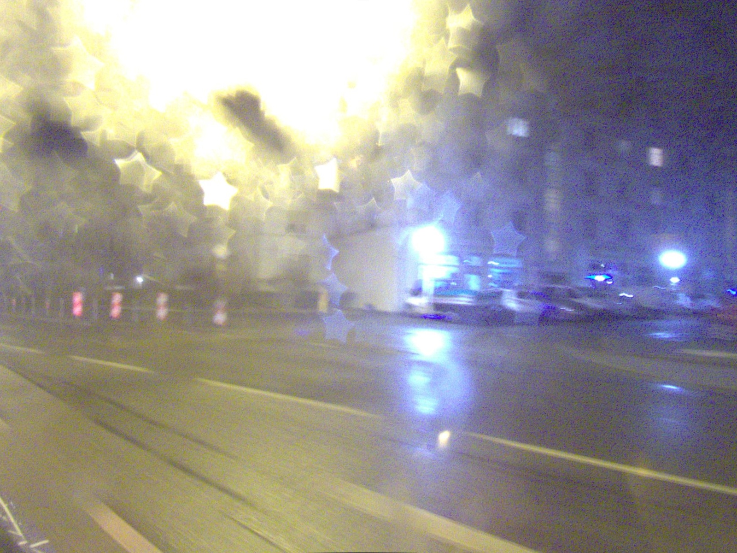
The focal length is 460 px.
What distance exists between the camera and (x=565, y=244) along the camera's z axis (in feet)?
102

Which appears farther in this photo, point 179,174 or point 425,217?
point 179,174

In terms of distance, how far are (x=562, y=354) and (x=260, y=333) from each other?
26.4 feet

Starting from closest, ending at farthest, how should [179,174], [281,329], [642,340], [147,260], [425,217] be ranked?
[642,340] < [281,329] < [425,217] < [179,174] < [147,260]

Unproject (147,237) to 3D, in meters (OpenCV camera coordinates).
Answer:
(-21.24, -3.63, 44.12)

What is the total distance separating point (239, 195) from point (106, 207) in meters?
28.4

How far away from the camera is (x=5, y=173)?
37567 millimetres

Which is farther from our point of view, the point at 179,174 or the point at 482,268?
the point at 179,174

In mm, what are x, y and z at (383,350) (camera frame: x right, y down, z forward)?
(878, 4047, 26005)

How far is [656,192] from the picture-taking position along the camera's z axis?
3651 centimetres

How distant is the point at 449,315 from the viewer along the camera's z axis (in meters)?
19.7

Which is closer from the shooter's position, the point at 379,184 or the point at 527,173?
the point at 379,184

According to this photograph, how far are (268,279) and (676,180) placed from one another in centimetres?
3289

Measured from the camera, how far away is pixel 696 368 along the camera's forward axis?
27.0 feet

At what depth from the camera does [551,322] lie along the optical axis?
68.9ft

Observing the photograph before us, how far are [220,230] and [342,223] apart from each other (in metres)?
9.65

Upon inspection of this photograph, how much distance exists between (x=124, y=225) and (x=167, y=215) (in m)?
10.9

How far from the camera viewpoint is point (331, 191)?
1304 inches

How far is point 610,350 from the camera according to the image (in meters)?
10.5

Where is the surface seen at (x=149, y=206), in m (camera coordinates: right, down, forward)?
(-21.09, -6.57, 44.18)

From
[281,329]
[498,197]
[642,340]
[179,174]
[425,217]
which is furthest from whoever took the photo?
[179,174]

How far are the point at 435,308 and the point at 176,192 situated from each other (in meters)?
28.1

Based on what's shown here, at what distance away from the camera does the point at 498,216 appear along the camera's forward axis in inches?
1114
